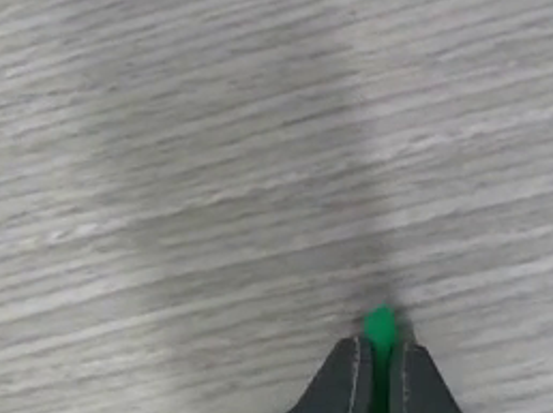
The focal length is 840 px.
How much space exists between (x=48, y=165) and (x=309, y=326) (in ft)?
0.175

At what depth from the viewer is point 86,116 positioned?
0.151 meters

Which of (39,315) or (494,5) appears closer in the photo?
(494,5)

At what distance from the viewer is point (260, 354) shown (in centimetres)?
15.2

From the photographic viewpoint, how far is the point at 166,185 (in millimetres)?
151

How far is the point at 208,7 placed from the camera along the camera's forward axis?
145mm

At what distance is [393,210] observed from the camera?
0.144 metres

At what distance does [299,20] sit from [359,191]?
1.19 inches

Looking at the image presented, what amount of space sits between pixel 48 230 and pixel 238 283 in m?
0.035

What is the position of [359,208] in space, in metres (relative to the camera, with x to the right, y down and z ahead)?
(0.014, 0.000, 0.145)

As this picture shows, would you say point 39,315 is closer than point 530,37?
No

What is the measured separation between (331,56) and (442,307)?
4.7cm

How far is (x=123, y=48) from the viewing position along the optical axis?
14.9cm

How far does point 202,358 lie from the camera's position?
0.504 feet

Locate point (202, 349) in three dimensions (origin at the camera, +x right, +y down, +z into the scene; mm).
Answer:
(-13, 26, 153)

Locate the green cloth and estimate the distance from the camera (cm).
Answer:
[380,326], 14.6 cm

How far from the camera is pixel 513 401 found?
0.476 ft
